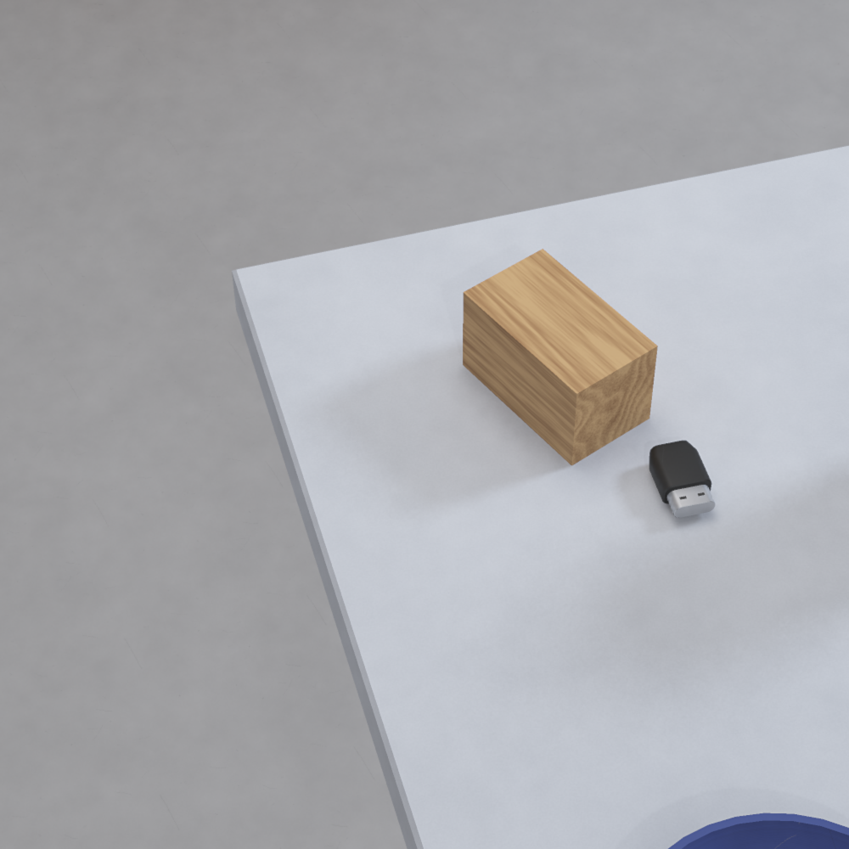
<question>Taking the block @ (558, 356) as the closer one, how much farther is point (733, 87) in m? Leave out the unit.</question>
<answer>1.590</answer>
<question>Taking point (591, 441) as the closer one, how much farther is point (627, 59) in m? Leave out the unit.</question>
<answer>1.611</answer>
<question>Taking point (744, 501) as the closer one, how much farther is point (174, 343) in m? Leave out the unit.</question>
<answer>1.304</answer>
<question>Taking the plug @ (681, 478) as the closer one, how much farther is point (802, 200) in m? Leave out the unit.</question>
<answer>0.132</answer>
